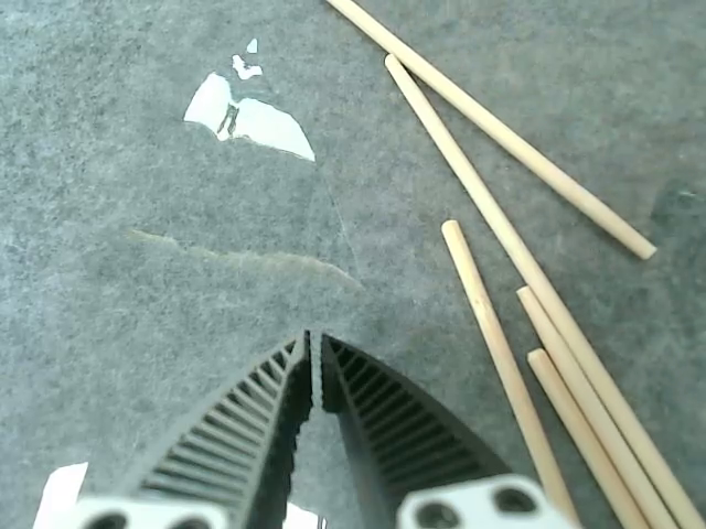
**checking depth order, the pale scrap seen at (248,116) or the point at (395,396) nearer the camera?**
The point at (395,396) is the nearer one.

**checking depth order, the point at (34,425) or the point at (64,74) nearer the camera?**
The point at (34,425) is the nearer one.

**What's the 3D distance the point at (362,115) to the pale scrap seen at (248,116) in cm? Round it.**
That's roughly 4 centimeters.

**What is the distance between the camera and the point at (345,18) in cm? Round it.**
About 18 centimeters from the camera.

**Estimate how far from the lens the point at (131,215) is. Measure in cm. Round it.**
17 centimeters, roughly.

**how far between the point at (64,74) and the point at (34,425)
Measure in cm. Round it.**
Roughly 12 centimeters in a straight line.

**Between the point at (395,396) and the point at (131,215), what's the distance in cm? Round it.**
My estimate is 11 centimeters.

